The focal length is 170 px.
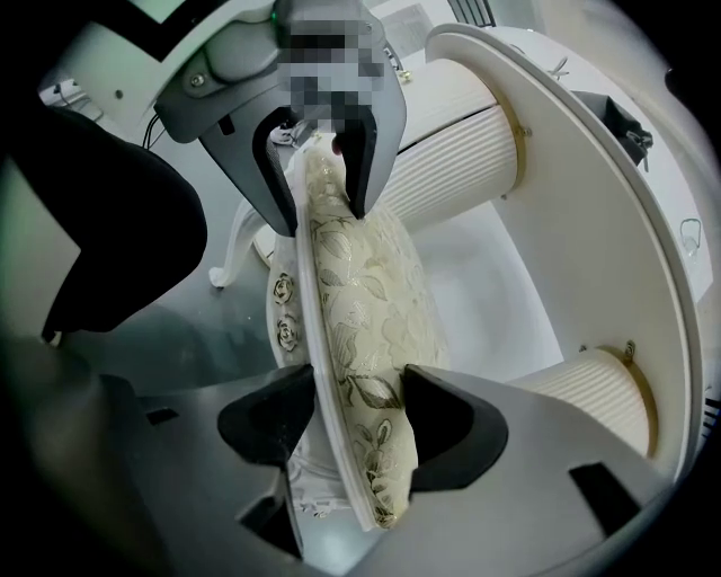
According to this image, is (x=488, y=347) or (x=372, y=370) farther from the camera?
(x=488, y=347)

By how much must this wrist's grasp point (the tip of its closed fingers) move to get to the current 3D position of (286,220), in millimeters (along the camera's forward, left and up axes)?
(3, 44, 97)

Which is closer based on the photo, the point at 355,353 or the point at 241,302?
the point at 355,353

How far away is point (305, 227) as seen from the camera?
0.110 metres

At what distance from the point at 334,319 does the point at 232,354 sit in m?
0.423

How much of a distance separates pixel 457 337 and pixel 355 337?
0.656 metres

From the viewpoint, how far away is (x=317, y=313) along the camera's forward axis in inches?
3.78

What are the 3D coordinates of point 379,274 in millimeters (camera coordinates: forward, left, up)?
(111, -12, 6)

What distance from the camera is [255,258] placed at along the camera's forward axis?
1.570 feet

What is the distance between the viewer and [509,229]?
0.463 meters

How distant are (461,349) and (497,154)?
0.624m

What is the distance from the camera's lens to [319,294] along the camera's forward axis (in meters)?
0.099

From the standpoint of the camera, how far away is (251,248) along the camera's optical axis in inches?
18.88

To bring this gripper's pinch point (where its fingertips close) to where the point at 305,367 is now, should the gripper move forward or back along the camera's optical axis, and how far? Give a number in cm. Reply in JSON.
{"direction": "back", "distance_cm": 2.3}

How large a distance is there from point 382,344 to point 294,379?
0.167ft

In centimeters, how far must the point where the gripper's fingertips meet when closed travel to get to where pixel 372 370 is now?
2.6

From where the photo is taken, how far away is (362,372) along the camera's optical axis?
8.4cm

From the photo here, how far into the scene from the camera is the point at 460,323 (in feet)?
1.959

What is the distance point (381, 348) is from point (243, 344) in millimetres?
441

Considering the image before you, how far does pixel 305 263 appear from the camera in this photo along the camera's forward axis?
0.341 feet

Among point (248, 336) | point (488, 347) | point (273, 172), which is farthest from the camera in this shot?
point (488, 347)

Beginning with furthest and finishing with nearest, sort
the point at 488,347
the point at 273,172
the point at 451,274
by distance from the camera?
the point at 451,274 → the point at 488,347 → the point at 273,172

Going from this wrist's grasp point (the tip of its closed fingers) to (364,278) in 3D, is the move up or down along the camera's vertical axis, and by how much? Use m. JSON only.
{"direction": "up", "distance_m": 0.056}

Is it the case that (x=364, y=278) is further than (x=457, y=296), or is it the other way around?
(x=457, y=296)

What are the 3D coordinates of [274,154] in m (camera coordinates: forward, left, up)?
(0.083, 0.053, 0.079)

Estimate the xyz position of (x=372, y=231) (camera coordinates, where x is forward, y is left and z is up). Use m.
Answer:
(0.123, -0.009, 0.038)

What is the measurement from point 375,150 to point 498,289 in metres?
0.696
